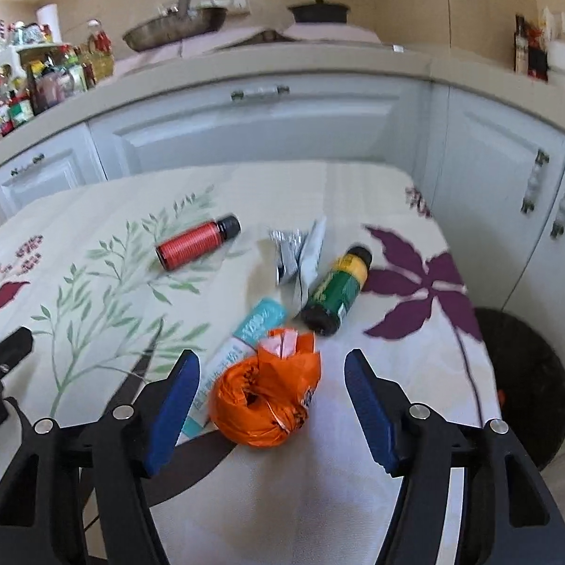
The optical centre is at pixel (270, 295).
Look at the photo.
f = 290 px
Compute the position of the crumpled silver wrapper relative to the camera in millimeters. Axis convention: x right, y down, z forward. (10, -20, 190)
